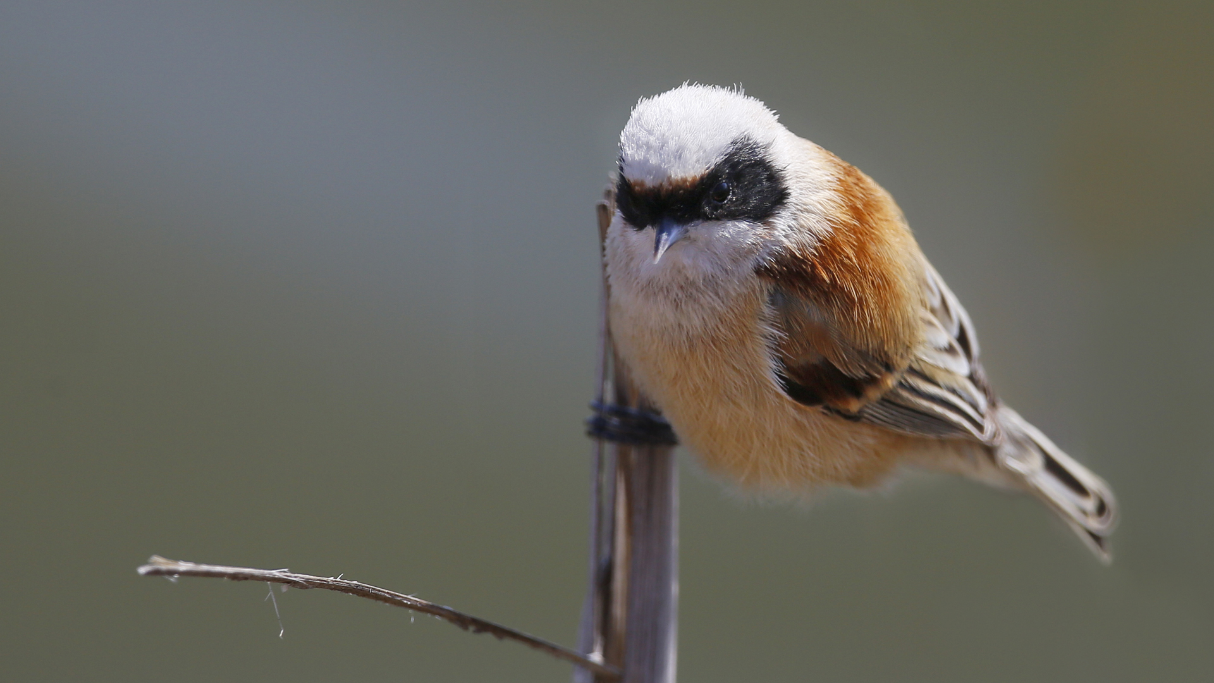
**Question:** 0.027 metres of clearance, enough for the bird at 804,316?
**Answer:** no

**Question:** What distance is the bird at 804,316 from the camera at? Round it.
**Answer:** about 13 centimetres

